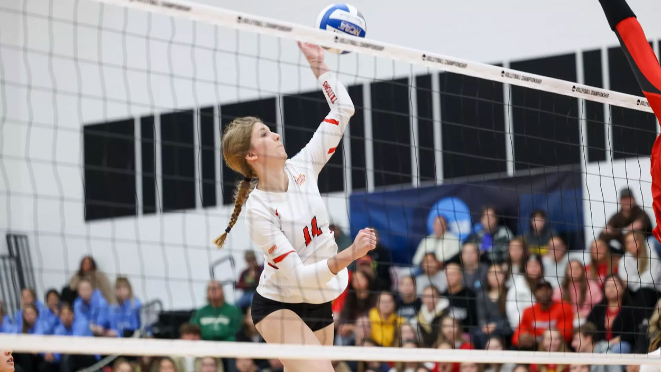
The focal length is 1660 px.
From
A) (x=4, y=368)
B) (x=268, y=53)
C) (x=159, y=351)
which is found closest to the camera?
(x=159, y=351)

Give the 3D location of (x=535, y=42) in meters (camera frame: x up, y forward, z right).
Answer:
(1.76, 20.37, 2.52)

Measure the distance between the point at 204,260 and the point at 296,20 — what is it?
142 inches

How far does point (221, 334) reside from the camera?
18156mm

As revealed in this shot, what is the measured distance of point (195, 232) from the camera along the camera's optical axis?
23312 mm

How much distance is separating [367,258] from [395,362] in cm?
262

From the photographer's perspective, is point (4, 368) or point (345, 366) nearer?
point (4, 368)

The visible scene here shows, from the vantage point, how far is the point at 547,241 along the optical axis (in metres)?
17.0

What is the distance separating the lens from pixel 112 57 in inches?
1011

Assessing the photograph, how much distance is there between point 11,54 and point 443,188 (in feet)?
30.5

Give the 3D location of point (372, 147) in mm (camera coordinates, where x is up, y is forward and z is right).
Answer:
(503, 21984, 549)

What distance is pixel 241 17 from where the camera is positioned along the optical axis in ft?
28.4

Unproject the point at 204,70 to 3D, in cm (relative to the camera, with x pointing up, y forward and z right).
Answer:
(171, 2459, -186)

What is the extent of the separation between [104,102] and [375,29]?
3.80 m

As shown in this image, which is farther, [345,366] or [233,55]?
[233,55]

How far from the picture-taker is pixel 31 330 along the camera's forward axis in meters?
20.5

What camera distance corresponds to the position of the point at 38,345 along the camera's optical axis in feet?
23.6

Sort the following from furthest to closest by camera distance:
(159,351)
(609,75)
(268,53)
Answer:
(268,53) > (609,75) > (159,351)

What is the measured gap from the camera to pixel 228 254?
880 inches

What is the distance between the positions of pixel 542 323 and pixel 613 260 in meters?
0.89

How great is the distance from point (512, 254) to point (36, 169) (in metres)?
11.2

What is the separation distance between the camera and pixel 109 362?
2127 centimetres

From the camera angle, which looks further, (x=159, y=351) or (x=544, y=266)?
(x=544, y=266)
